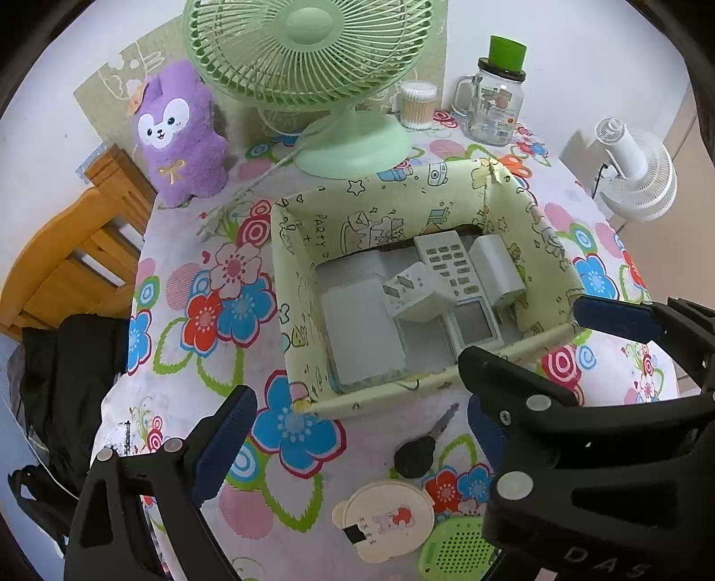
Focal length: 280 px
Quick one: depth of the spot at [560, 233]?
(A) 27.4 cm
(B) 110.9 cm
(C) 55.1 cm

A

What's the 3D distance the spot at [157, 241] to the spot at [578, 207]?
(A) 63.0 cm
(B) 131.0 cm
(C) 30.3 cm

A

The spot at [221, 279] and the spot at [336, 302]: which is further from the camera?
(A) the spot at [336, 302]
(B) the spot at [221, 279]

B

